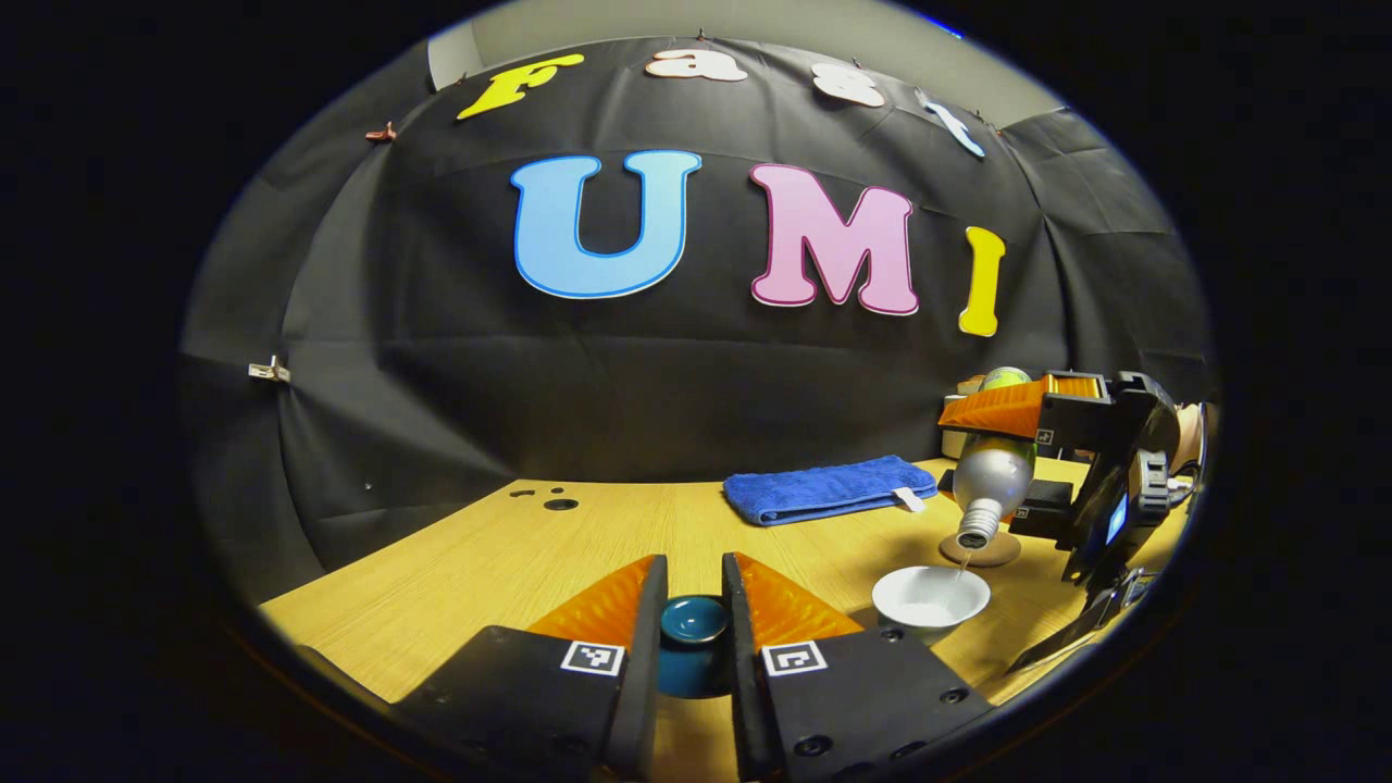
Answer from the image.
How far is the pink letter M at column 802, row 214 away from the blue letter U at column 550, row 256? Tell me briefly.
Around 0.448 m, point to point.
